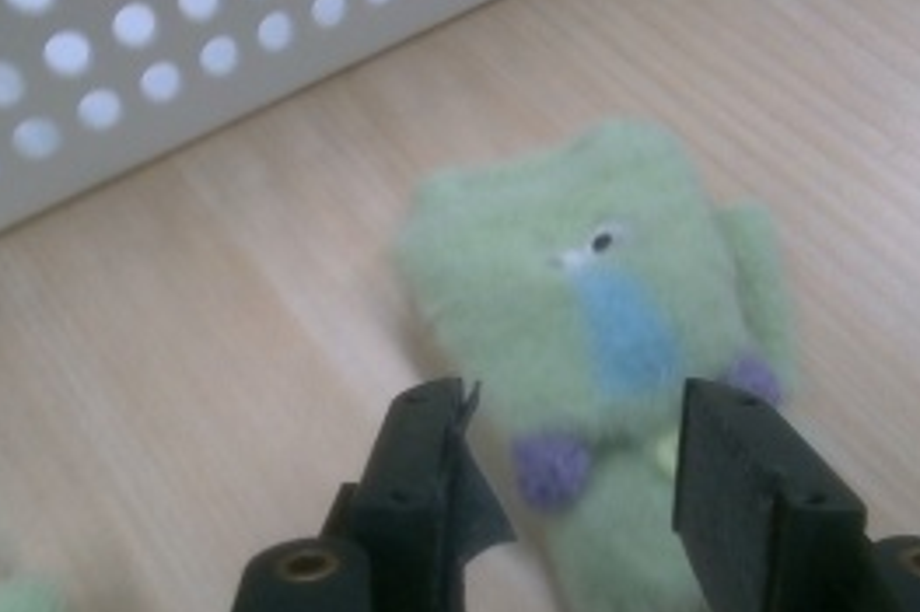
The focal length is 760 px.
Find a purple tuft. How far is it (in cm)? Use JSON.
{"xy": [550, 456], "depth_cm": 14.0}
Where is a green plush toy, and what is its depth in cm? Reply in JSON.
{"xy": [592, 285], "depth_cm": 14.6}
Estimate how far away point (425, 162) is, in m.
0.197
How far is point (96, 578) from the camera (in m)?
0.148
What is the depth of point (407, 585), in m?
0.072
